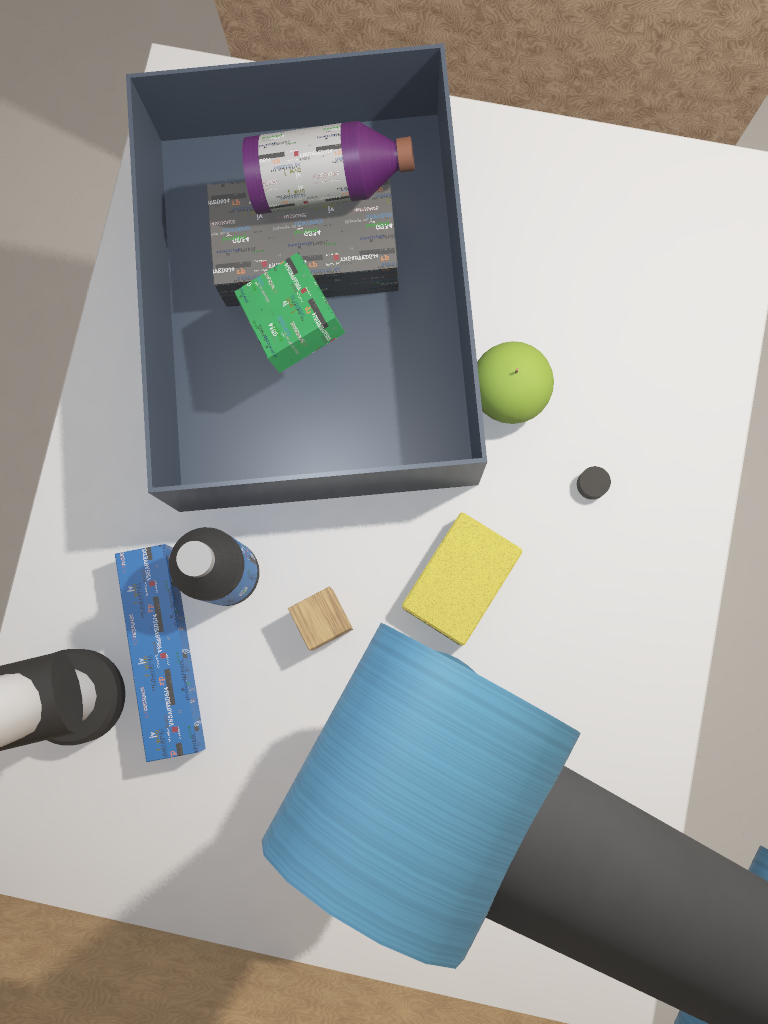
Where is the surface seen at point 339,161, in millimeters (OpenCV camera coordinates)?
(-40, -313, 895)

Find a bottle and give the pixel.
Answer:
(320, 165)

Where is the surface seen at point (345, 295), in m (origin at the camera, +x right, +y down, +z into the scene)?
(-0.039, -0.222, 1.024)

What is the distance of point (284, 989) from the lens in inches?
33.76

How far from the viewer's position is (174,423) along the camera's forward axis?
3.268 feet

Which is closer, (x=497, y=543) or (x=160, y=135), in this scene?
(x=497, y=543)

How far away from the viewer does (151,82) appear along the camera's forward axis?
0.950 metres

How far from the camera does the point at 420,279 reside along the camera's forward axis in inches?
40.37

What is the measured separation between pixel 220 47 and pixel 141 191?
4.426ft

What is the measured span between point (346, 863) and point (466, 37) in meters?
1.128

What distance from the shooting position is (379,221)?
3.164 ft

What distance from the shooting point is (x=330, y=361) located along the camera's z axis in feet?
3.333

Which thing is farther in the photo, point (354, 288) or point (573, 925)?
point (354, 288)

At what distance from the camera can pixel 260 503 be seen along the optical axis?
0.992m

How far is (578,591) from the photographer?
3.210 ft

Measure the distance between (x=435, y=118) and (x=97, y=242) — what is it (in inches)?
47.12

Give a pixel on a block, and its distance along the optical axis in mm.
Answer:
[320,618], 938 mm

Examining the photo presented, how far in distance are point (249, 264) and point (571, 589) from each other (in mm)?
443

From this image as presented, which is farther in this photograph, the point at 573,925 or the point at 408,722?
the point at 573,925
